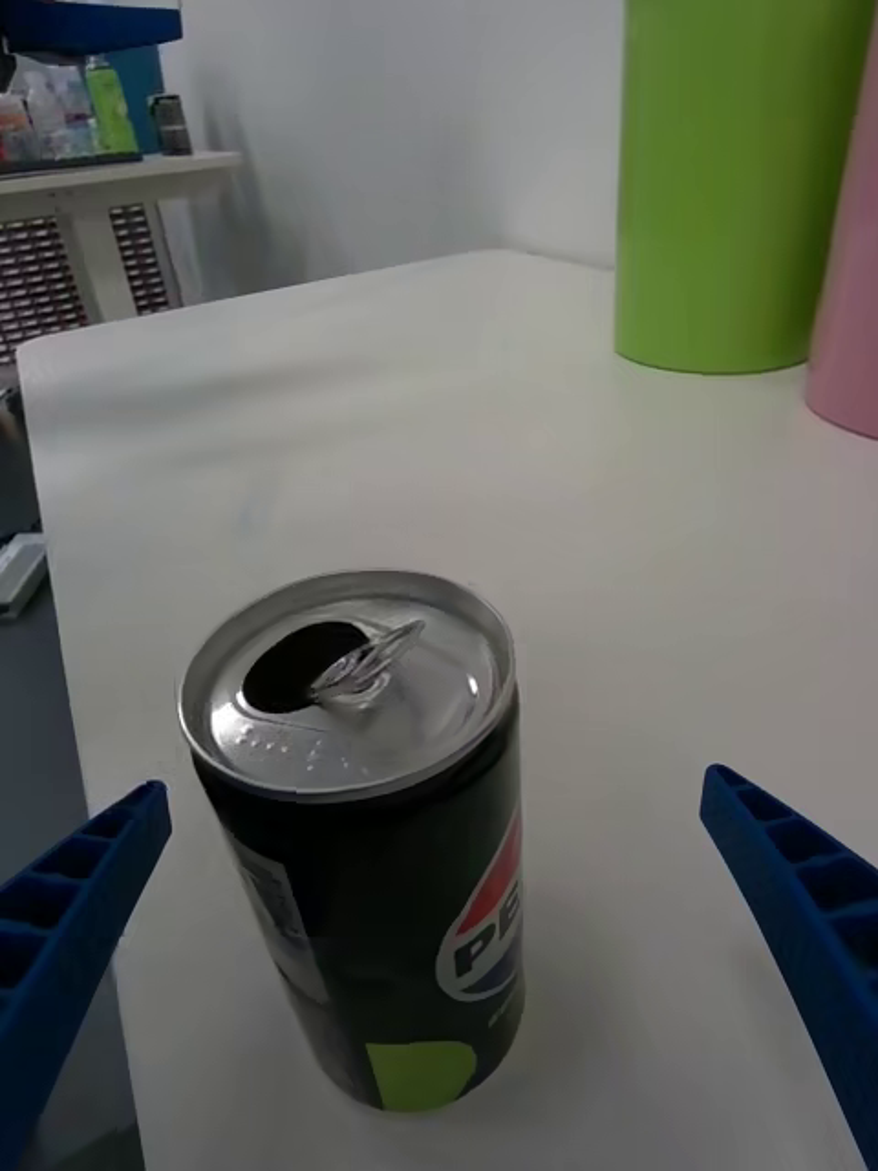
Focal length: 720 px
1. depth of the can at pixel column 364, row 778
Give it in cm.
Looks like 9.5cm.
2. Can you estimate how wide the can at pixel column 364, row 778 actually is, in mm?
That'd be about 47mm.
